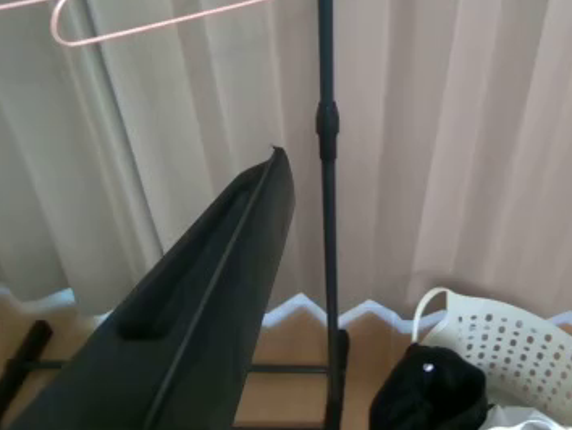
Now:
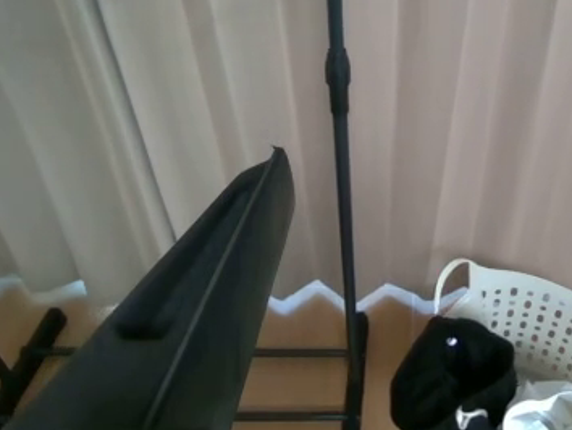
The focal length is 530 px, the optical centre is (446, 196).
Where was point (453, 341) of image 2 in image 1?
[429, 367]
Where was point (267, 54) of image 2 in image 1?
[260, 87]
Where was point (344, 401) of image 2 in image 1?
[324, 418]
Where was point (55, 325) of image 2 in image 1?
[41, 338]
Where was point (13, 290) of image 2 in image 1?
[0, 300]
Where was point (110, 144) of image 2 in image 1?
[103, 165]
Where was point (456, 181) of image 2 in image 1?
[438, 210]
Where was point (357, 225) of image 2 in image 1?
[342, 247]
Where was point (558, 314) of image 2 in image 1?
[530, 340]
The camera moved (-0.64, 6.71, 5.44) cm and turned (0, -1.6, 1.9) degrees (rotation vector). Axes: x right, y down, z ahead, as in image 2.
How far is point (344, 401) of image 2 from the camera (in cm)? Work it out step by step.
Same point in image 1: (324, 418)
Lens distortion: small
Without the rotation = (324, 418) rotated by (0, 1.6, -1.9) degrees = (347, 420)
Parallax in y = 420 - 401 = 19 px
Pixels from centre = 420 - 196 = 224 px
Depth = (focal length * move down - pixels from centre * move ahead) / parallax = (530 * 6.71 - 224 * 5.44) / 19 = (3556.3 - 1218.56) / 19 = 2337.74 / 19 = 123.0 cm
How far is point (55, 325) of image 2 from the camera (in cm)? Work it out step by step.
Same point in image 1: (41, 338)
Lens distortion: too large to triangulate
Depth by eye: about 129.4 cm
